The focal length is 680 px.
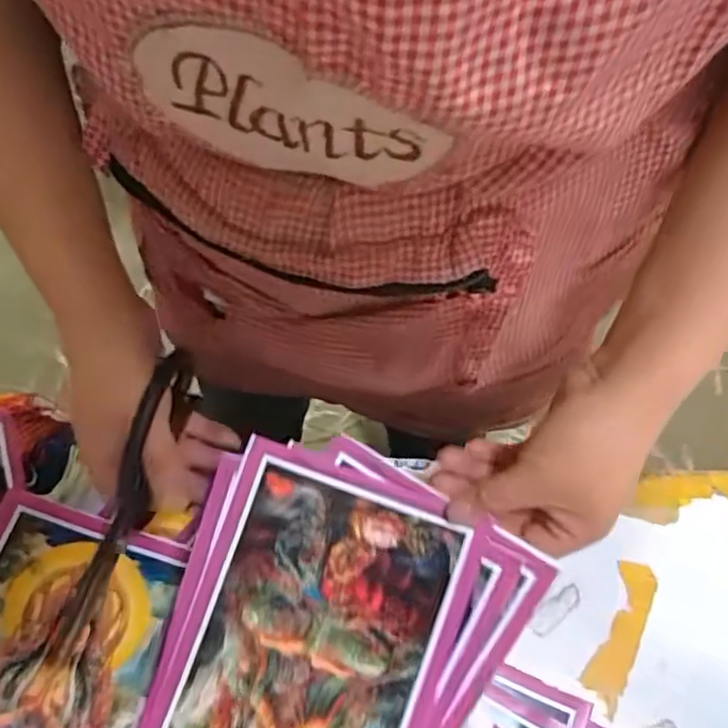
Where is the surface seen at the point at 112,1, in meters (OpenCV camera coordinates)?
(-0.076, -0.108, 0.215)

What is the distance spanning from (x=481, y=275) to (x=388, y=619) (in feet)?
0.624

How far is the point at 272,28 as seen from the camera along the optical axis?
209 mm

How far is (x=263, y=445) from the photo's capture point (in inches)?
15.34

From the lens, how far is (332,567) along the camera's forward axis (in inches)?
14.78

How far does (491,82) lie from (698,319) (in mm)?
177

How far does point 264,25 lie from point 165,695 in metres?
0.338

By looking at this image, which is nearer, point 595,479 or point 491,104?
point 491,104

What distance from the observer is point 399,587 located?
0.368 meters

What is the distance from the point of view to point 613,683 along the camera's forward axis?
40.8 centimetres

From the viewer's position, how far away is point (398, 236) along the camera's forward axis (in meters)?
0.312

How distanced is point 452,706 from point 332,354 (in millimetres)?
224

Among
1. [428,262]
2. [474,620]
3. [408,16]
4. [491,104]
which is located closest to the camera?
[408,16]

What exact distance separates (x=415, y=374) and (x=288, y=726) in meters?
0.229

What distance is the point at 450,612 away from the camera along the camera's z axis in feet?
1.175

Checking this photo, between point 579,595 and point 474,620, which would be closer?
point 474,620

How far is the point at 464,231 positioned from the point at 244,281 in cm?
13.5

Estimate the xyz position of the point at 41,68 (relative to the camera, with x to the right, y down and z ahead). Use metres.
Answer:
(-0.157, -0.142, 0.342)

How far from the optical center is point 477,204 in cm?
30.7

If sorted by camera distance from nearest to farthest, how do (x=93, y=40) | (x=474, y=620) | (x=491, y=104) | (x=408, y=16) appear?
(x=408, y=16)
(x=491, y=104)
(x=93, y=40)
(x=474, y=620)

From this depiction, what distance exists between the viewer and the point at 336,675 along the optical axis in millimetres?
357

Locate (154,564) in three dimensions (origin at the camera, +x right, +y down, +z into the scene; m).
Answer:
(-0.136, 0.130, 0.419)

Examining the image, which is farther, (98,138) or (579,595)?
(579,595)
